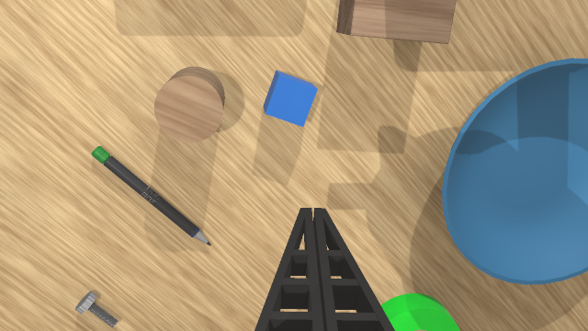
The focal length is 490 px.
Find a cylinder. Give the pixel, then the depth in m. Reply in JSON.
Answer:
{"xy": [190, 105], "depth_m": 0.251}

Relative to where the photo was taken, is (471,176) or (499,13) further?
(471,176)

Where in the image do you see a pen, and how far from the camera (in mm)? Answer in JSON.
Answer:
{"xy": [148, 193], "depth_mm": 300}

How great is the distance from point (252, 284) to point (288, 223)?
0.167ft

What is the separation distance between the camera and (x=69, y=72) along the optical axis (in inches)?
11.03

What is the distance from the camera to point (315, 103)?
0.991ft

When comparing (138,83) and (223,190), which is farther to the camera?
(223,190)

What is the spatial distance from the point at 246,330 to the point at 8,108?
0.688ft

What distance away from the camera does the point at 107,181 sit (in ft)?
0.991

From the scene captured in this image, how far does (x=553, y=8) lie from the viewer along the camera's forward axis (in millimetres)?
301

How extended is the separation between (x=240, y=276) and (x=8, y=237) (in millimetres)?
148

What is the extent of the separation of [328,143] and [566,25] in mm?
166

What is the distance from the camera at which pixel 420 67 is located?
303 millimetres

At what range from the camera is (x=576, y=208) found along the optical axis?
0.338 m

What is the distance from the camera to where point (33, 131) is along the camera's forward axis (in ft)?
0.945

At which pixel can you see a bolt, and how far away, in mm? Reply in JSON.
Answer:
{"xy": [95, 309], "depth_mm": 317}

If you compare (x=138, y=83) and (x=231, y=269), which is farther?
(x=231, y=269)

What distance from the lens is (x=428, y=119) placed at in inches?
12.35

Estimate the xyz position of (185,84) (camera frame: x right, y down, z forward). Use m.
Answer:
(-0.055, -0.041, 0.247)

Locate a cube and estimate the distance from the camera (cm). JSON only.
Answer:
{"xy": [289, 98], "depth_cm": 27.6}

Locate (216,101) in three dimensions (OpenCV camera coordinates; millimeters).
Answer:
(-40, -33, 252)

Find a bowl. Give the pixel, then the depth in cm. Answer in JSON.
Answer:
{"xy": [524, 177], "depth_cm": 33.0}
